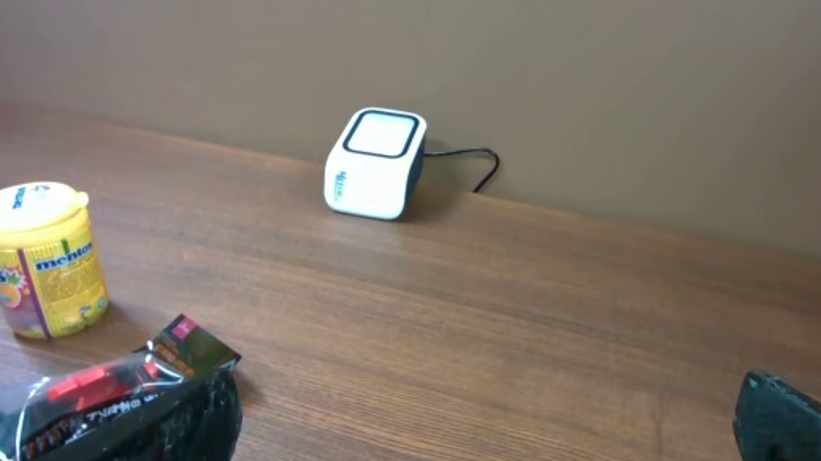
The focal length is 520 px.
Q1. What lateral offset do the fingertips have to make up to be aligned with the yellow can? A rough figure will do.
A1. Close to 28 cm to the left.

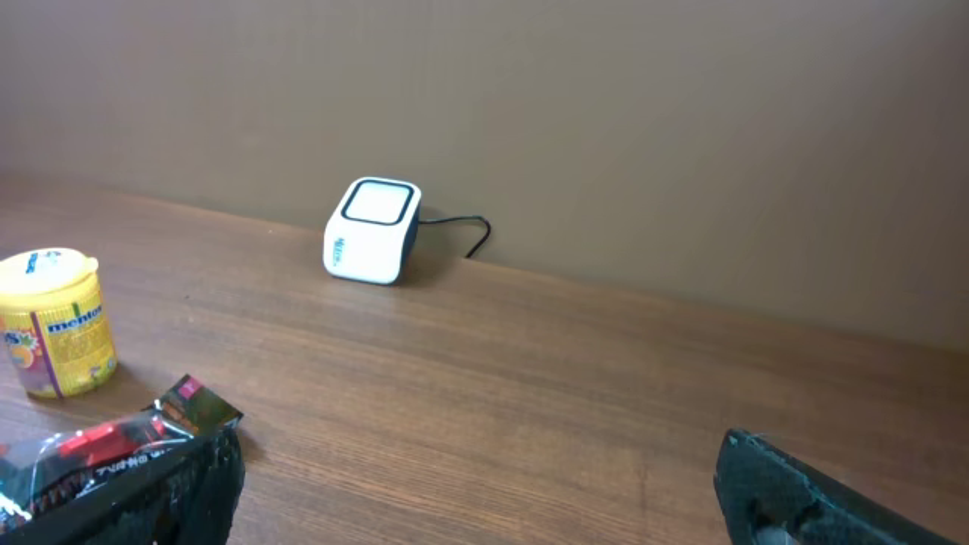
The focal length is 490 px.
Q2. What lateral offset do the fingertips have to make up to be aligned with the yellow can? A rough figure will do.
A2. Close to 28 cm to the left.

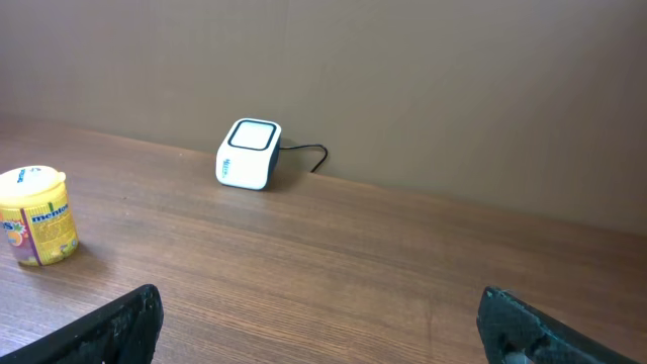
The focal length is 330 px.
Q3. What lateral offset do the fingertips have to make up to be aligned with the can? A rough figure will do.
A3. Close to 28 cm to the left.

